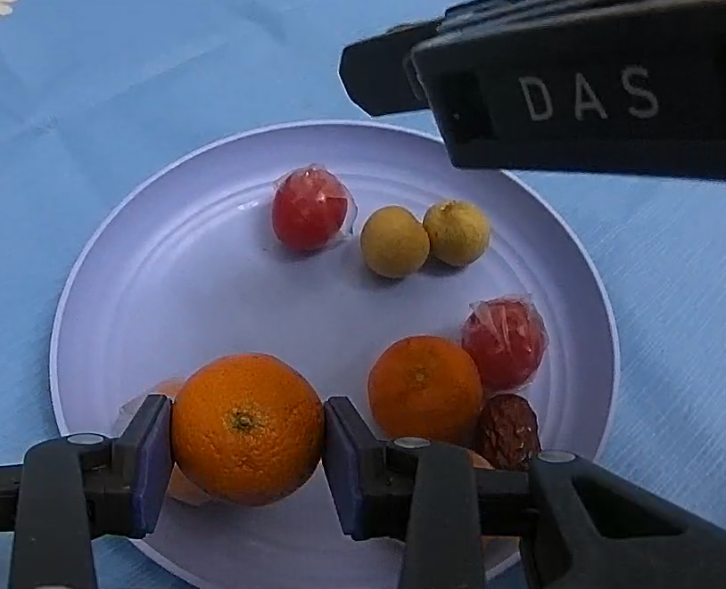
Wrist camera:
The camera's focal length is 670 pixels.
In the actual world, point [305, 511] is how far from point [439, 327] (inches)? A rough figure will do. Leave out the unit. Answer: 3
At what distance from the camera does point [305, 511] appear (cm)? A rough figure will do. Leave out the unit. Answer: 21
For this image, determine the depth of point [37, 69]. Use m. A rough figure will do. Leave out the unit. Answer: 0.34
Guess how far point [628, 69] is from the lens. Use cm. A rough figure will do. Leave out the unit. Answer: 7
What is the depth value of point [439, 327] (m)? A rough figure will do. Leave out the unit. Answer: 0.26
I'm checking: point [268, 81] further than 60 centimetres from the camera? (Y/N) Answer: N.
